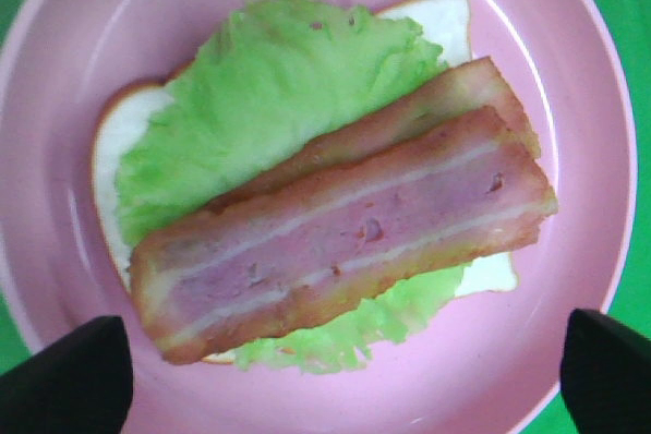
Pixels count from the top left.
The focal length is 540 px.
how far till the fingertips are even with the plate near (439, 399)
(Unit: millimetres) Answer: 69 millimetres
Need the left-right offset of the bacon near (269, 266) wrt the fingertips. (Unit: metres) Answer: Left 0.023 metres
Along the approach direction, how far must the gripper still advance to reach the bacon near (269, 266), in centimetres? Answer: 4.6 centimetres
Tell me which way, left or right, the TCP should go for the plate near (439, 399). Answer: Right
